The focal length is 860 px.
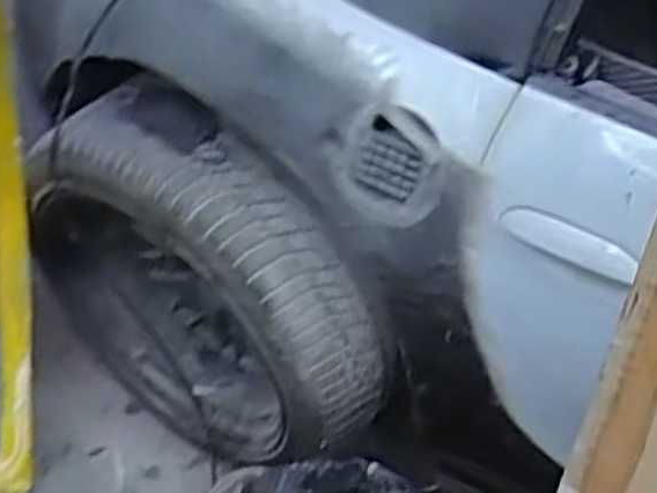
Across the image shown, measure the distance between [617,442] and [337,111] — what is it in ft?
1.634

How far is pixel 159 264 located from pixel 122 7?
57.2 cm

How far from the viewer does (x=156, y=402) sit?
1.667m

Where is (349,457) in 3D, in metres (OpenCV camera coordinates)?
(0.035, 0.342, 1.389)

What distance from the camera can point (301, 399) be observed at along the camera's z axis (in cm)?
125.2

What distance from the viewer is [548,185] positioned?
97.0cm

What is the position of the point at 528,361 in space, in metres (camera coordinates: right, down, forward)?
(0.258, 0.149, 1.101)

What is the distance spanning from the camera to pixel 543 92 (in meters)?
0.965

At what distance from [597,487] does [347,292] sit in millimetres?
456

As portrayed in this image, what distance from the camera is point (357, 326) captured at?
1.246m

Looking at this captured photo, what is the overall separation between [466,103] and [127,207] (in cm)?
51.0

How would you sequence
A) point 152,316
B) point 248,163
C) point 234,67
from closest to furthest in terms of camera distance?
1. point 234,67
2. point 248,163
3. point 152,316

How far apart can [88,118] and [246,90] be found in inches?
10.82

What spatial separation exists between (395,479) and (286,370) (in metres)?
0.310

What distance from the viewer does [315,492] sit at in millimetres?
1364

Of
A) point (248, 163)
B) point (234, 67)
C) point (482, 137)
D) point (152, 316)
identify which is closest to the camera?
point (482, 137)

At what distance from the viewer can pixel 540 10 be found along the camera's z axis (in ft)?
3.414

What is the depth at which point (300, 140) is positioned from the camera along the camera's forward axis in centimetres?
109.3

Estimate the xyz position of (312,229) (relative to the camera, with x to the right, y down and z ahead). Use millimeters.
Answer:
(-21, -23, 1176)

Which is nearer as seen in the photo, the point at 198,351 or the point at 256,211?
the point at 256,211

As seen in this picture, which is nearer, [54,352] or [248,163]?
[248,163]

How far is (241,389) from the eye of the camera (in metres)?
1.615

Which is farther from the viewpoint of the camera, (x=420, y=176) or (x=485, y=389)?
(x=485, y=389)
